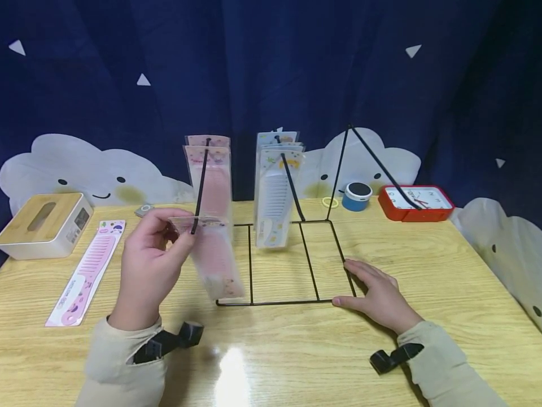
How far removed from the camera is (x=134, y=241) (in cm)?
28.2

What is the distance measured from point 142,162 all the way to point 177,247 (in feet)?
1.250

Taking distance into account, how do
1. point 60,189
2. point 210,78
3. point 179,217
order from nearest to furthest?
point 179,217 < point 210,78 < point 60,189

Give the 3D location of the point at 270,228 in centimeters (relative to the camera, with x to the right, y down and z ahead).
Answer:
(-0.2, 5.1, 50.1)

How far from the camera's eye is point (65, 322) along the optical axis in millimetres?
447

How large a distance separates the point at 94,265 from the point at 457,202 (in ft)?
2.651

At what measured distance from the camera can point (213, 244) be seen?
0.344m

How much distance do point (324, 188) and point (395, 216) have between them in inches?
6.98

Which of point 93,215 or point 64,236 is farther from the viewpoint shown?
point 93,215

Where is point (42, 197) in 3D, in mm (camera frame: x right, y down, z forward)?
(-518, -15, 589)

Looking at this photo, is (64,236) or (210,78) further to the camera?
(64,236)

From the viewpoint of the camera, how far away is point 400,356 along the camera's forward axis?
400 mm

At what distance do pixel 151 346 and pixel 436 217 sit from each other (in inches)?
25.18

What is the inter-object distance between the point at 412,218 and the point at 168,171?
574 mm

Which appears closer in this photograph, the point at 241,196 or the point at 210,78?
the point at 210,78

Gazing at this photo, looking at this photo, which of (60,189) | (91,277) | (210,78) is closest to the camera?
(210,78)

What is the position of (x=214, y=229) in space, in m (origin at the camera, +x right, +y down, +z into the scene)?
(-0.068, 0.034, 0.320)

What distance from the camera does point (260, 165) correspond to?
390mm

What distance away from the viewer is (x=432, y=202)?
0.672 metres

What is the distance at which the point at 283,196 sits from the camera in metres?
0.439

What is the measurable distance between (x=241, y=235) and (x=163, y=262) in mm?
328

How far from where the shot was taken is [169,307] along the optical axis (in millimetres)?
478

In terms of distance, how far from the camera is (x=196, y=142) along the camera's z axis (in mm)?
402
